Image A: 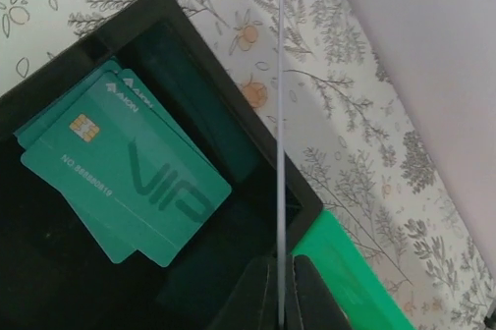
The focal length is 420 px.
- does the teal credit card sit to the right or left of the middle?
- Left
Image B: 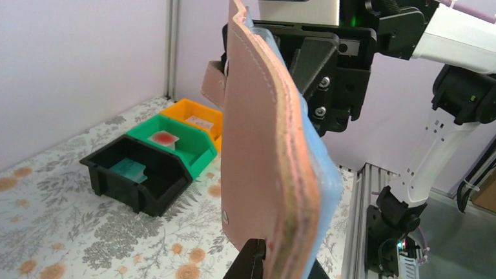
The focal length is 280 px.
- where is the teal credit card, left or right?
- Left
